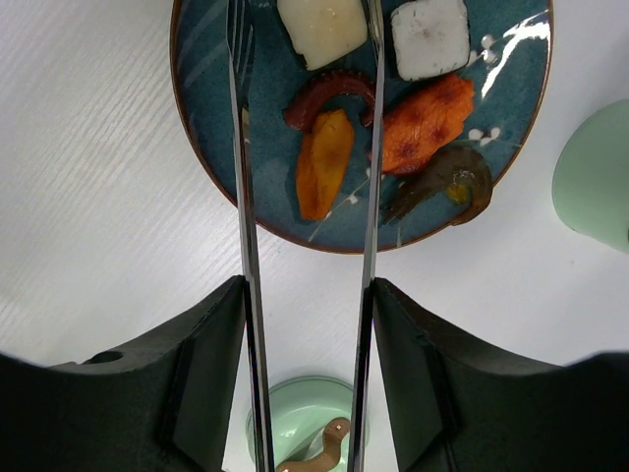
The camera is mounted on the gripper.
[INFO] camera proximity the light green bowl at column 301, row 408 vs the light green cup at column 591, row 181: The light green cup
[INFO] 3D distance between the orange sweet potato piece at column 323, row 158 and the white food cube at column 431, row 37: 8.7 cm
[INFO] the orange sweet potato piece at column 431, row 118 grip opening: 3.7 cm
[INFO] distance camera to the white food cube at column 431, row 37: 20.6 cm
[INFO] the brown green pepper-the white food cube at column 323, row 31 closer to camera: The white food cube
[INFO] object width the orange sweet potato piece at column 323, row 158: 3.0 cm
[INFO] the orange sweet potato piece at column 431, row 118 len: 6.9 cm
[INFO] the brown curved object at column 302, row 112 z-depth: 21.8 cm
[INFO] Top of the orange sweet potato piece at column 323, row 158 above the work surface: 3.2 cm
